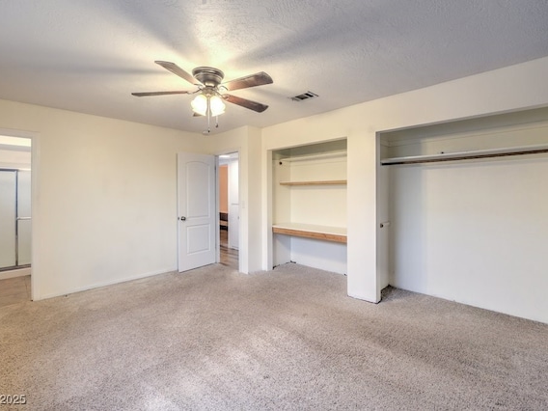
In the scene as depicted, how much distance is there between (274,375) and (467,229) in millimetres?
2693

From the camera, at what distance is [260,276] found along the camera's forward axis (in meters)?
4.28

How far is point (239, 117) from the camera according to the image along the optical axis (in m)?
3.91

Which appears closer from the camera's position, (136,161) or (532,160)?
(532,160)

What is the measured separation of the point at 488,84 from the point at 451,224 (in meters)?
1.57

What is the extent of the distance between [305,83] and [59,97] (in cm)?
274

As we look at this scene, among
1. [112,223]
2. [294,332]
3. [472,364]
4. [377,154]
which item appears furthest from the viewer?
[112,223]

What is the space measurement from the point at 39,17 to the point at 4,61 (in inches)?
36.7

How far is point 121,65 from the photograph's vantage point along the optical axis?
233 cm

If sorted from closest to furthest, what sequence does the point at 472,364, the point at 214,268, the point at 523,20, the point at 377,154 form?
the point at 523,20
the point at 472,364
the point at 377,154
the point at 214,268

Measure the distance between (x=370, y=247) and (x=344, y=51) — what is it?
2.14 m

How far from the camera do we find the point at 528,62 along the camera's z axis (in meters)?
2.23

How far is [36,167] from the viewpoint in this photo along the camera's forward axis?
344 centimetres

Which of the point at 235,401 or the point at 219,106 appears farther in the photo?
the point at 219,106

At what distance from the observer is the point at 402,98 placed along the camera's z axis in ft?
9.64

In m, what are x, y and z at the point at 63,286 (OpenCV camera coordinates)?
(-2.71, 1.04, 3.63)

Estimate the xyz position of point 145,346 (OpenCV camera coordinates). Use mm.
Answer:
(-1093, 1202, 2388)

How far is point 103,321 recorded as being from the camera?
2855mm

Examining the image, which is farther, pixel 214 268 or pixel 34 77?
pixel 214 268

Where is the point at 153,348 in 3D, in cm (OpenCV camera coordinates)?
(-101, 120, 236)

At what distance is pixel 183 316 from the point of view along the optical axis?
2950 millimetres

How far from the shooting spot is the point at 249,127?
4365mm

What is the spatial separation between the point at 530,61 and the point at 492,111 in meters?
0.42
